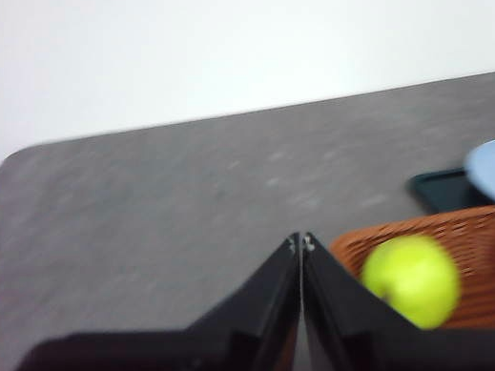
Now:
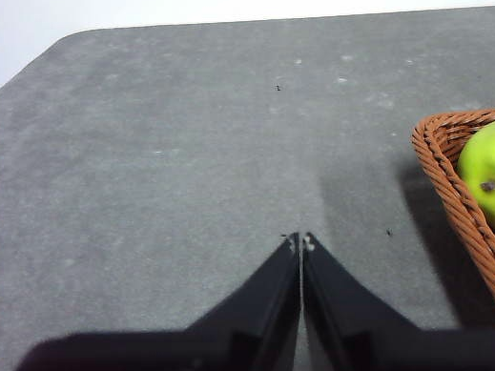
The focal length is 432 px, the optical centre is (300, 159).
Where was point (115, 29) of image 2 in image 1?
[58, 141]
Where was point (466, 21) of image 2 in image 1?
[373, 107]
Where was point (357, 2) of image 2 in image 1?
[280, 96]
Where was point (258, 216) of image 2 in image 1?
hidden
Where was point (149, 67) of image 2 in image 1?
[97, 184]
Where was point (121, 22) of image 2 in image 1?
[63, 135]
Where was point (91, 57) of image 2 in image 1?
[38, 178]
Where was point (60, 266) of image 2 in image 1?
out of view
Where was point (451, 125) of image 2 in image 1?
[357, 242]
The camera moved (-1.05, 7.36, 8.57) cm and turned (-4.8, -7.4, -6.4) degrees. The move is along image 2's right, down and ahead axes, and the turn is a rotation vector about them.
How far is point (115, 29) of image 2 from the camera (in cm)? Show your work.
Same point in image 1: (58, 141)
Lens distortion: small
Corrected for the turn = (58, 141) rotated by (4.8, 7.4, 6.4) degrees = (130, 84)
Parallax in y = 84 - 29 = 55 px
Pixels from centre = 84 - 159 = -75 px
Depth = (focal length * move down - pixels from centre * move ahead) / parallax = (432 * 7.36 - (-75) * 8.57) / 55 = (3179.52 - (-642.75)) / 55 = 3822.27 / 55 = 69.5 cm
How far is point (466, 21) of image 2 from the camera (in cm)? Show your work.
Same point in image 1: (373, 107)
Lens distortion: small
Corrected for the turn = (373, 107) rotated by (4.8, 7.4, 6.4) degrees = (441, 80)
Parallax in y = 80 - 21 = 59 px
Pixels from centre = 80 - 159 = -79 px
Depth = (focal length * move down - pixels from centre * move ahead) / parallax = (432 * 7.36 - (-79) * 8.57) / 59 = (3179.52 - (-677.03)) / 59 = 3856.55 / 59 = 65.4 cm
